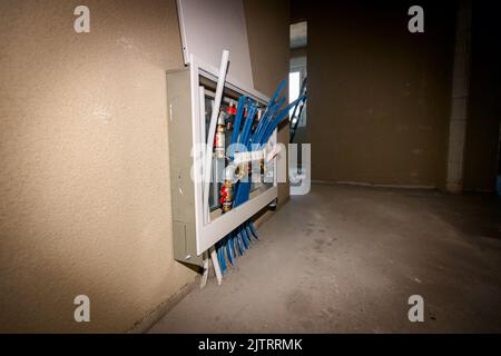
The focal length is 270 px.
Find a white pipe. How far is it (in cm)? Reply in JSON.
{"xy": [213, 130], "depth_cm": 93.8}
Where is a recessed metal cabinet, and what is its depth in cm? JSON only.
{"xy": [187, 162], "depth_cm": 88.5}
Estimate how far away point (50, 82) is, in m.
0.62
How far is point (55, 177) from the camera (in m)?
0.63
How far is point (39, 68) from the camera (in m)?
0.60
